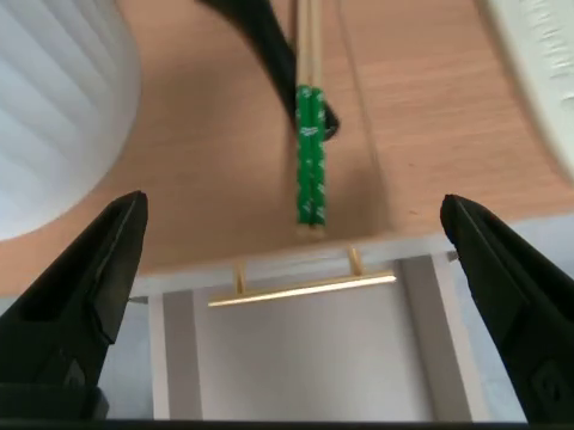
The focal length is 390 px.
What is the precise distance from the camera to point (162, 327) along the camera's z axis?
17.38 inches

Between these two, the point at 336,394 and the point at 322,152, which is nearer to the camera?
the point at 322,152

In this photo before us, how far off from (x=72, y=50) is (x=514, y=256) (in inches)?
7.24

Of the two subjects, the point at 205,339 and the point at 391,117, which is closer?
the point at 391,117

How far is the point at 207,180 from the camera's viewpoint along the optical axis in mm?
218

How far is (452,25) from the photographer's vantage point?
0.797 feet

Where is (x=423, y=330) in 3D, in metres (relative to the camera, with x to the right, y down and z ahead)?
(0.186, 0.157, 0.541)

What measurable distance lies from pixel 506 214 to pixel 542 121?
5.4 cm

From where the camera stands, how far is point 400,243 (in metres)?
0.207

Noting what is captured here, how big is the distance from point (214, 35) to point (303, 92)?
0.242 ft

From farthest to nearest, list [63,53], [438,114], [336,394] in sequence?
[336,394] > [438,114] > [63,53]

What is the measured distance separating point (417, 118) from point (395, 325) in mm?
419

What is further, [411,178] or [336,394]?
[336,394]

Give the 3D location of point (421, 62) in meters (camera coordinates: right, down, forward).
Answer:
(0.080, -0.090, 0.236)

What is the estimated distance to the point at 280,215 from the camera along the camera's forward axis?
0.689 feet

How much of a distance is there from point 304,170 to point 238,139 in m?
0.047

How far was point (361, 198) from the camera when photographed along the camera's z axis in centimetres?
21.0

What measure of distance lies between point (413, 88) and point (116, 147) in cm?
17.3

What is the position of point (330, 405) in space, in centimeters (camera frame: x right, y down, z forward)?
(6.2, 27.2, 55.9)

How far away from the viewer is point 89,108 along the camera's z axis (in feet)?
0.615

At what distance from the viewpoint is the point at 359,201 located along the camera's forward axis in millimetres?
210

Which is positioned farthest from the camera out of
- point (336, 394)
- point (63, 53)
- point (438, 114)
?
point (336, 394)

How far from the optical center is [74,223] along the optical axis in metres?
0.212
